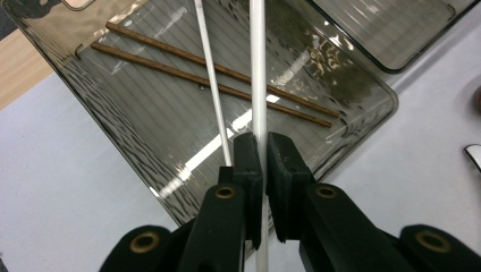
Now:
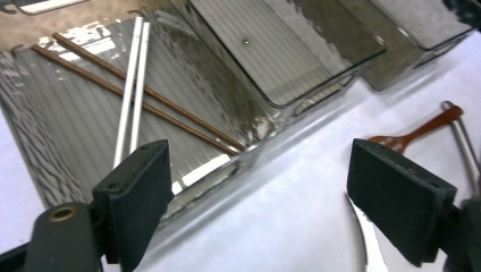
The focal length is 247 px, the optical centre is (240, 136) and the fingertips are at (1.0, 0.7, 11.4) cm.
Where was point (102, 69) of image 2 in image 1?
[164, 53]
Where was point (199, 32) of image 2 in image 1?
out of view
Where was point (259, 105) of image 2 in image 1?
[365, 70]
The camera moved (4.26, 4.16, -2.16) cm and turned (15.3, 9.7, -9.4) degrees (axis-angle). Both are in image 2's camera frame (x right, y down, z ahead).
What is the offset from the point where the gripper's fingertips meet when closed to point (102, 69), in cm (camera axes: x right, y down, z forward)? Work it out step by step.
Match in image 1: (164, 53)
Lens distortion: small
Without the rotation = (164, 53) rotated by (-15.3, -9.7, 9.4) degrees = (131, 104)
Parallax in y = 104 − 69 = 35 px
Pixels from centre = 104 − 136 = -32 px
Depth = (focal length × move down − pixels from centre × move ahead) / parallax = (247 × 4.16 − (-32) × (-2.16)) / 35 = (1027.52 − 69.12) / 35 = 958.4 / 35 = 27.4 cm
Right of the camera = (x − centre x) × depth / focal length = (102 − 240) × 27.4 / 247 = -15.3 cm
Down from the camera = (y − centre y) × depth / focal length = (69 − 136) × 27.4 / 247 = -7.4 cm
Offset = (right, down, depth) − fingertips = (-15.3, -7.4, 27.4) − (1.0, 0.7, 11.4) = (-16.3, -8.1, 16.0) cm
Between the fingers? no
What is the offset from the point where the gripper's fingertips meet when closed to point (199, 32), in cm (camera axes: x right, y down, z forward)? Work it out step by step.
Match in image 1: out of view, so can't triangulate
Estimated depth ≈ 24.0 cm
Right of the camera = (x − centre x) × depth / focal length = (199 − 240) × 24.0 / 247 = -4.0 cm
Down from the camera = (y − centre y) × depth / focal length = (32 − 136) × 24.0 / 247 = -10.1 cm
Offset = (right, down, depth) − fingertips = (-4.0, -10.1, 24.0) − (1.0, 0.7, 11.4) = (-5.0, -10.8, 12.6) cm
Between the fingers? no
